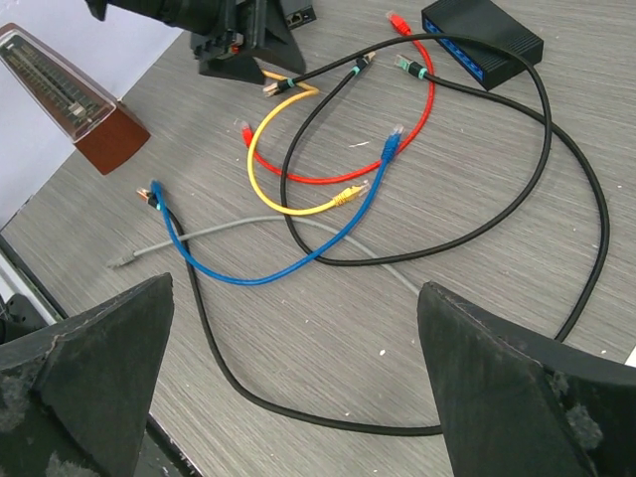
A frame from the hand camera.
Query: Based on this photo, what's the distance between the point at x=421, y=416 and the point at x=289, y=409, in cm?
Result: 11.1 centimetres
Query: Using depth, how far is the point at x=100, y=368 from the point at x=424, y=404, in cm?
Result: 32.4 centimetres
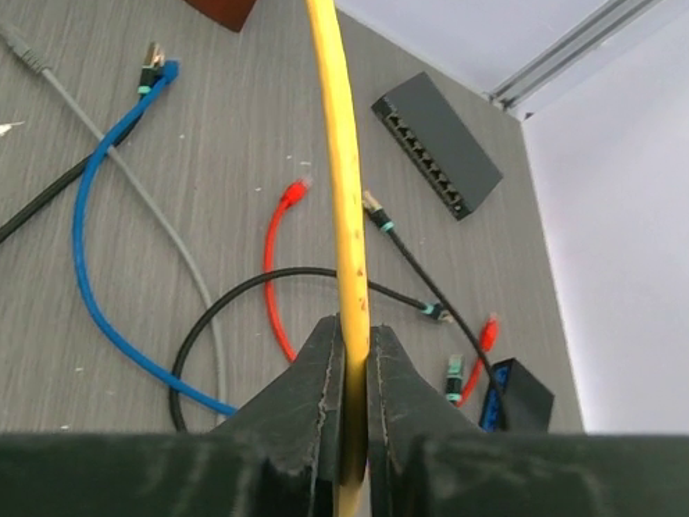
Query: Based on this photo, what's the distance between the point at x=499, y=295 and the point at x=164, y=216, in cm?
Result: 37.8 centimetres
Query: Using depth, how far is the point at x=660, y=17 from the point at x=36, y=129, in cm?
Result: 72.1 centimetres
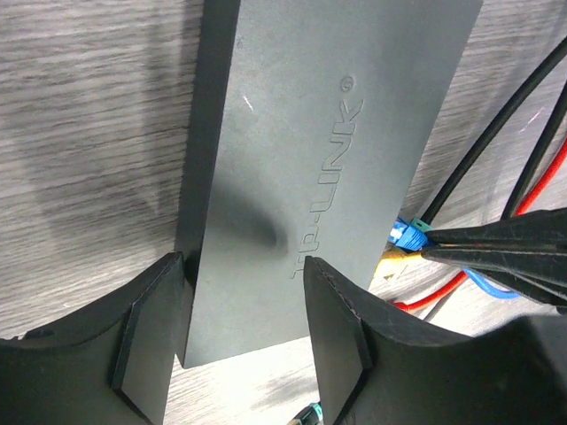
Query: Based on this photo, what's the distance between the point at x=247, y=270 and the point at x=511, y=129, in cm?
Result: 19.7 centimetres
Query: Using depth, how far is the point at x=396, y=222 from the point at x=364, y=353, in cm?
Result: 14.1 centimetres
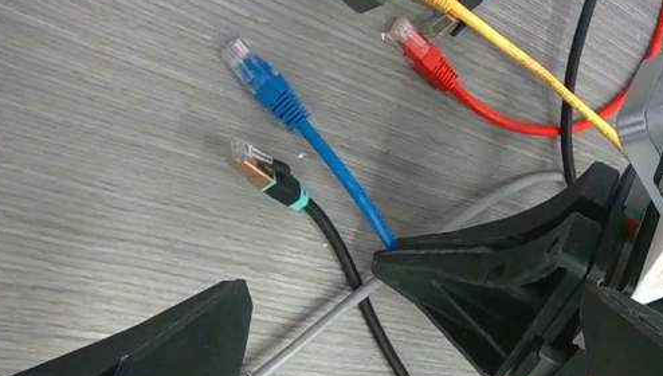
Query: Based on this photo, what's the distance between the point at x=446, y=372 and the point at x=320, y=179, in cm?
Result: 13.8 centimetres
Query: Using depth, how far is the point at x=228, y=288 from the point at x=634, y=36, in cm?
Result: 33.9 centimetres
